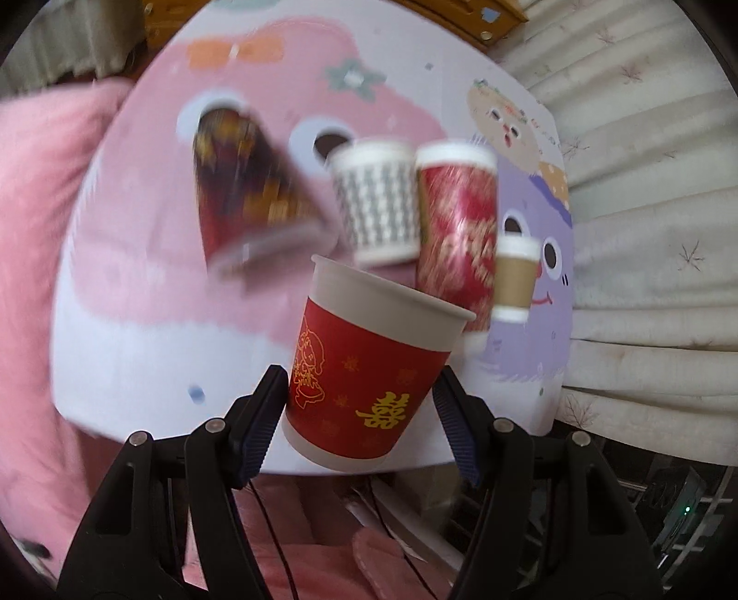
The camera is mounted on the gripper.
Query: Is pixel (196, 288) less than 50 cm from the camera?
[1] Yes
[2] No
Result: 1
Query: What's the camera depth reading for pixel (178, 219)?
[1] 30 cm
[2] 69 cm
[3] 19 cm
[4] 45 cm
Result: 3
Query: Between pixel (445, 492) and pixel (127, 370), which is at greater depth?
[1] pixel (127, 370)
[2] pixel (445, 492)
Result: 2
